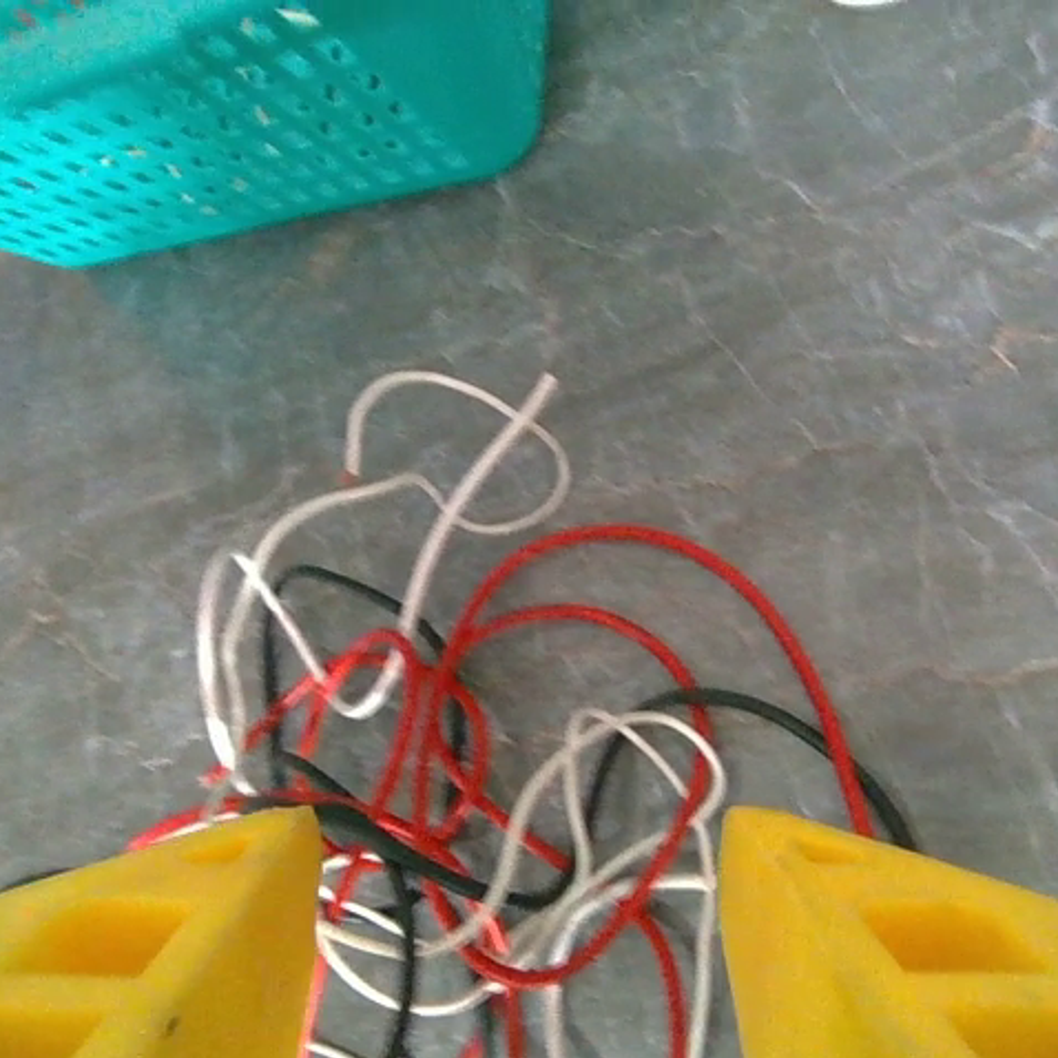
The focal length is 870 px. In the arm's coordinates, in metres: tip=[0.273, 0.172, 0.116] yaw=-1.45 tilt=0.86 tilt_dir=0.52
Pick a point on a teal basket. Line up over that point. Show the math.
Teal basket: at (49, 131)
Going straight down, the gripper lands at: (722, 828)
Gap right in the picture ≈ -0.137 m
Gap up in the picture ≈ 0.165 m
Picture right, in the arm's axes = (cos(yaw), sin(yaw)) = (cos(-1.45), sin(-1.45)) = (0.121, -0.993)
Picture up, in the arm's axes = (-sin(yaw), cos(yaw)) = (0.993, 0.121)
Move = gap right · picture right + gap up · picture up = -0.137 · (0.121, -0.993) + 0.165 · (0.993, 0.121) = (0.147, 0.156) m
New position = tip + move = (0.273, 0.172) + (0.147, 0.156) = (0.420, 0.328) m
Distance to move = √(0.147² + 0.156²) = 0.214 m
Lined up already (within 0.02 m)? 0.214 ≥ 0.02, so no
